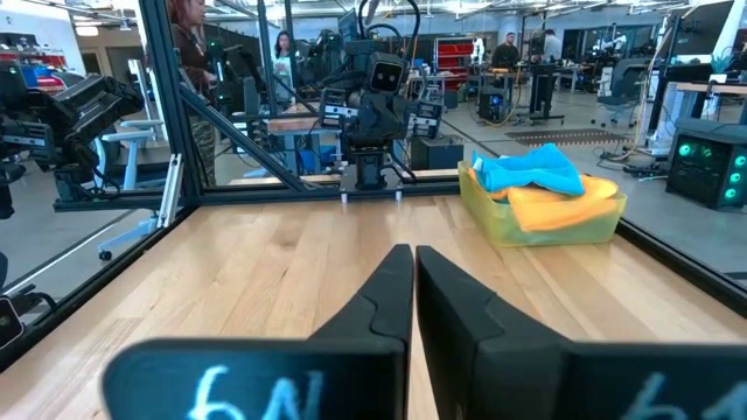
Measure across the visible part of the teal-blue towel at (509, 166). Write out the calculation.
Real span ≈ 15.5 cm
Edges: (472, 165), (576, 170)
Span in pixels = √((576 - 472)² + (170 - 165)²) = 104 px
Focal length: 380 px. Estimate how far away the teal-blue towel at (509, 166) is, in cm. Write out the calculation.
Distance from the camera = focal length × real span / span in pixels = 380 × 15.5 / 104 = 56.6 cm
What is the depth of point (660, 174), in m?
3.315
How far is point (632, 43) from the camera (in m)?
4.171
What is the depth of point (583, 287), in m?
0.439
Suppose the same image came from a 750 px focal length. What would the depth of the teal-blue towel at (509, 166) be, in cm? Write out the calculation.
Distance from the camera = focal length × real span / span in pixels = 750 × 15.5 / 104 = 111.8 cm
